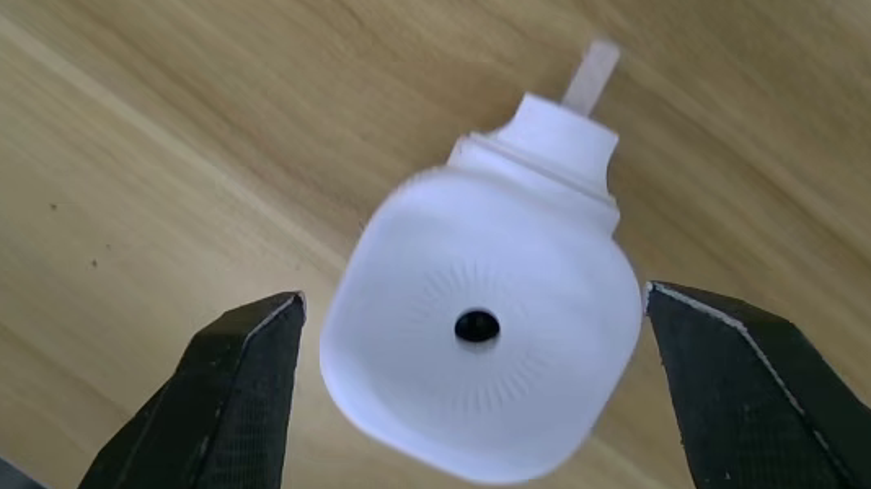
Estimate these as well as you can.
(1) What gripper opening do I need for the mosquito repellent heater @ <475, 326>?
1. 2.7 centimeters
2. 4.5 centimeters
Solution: 2
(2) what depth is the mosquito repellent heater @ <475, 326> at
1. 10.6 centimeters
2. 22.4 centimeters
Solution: 1
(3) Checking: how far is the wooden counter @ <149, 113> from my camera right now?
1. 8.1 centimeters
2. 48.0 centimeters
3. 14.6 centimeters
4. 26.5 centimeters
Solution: 3
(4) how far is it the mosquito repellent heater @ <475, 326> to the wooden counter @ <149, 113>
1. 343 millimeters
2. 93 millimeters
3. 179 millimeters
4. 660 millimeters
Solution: 2
